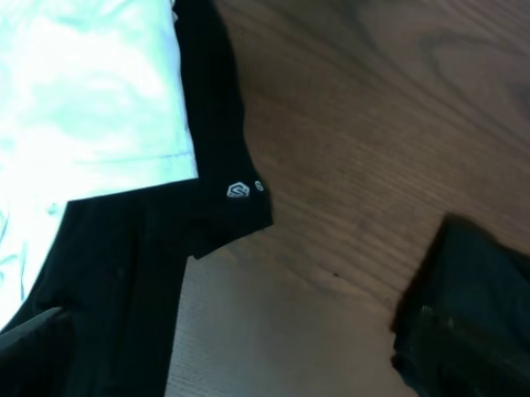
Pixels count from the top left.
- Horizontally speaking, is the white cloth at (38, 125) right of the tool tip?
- no
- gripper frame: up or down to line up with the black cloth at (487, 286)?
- It's down in the gripper's frame.
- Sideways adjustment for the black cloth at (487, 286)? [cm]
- Looks like 23.4 centimeters to the right.
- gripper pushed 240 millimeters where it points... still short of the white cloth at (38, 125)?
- no
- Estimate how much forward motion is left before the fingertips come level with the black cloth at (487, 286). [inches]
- Looks like 7.9 inches.
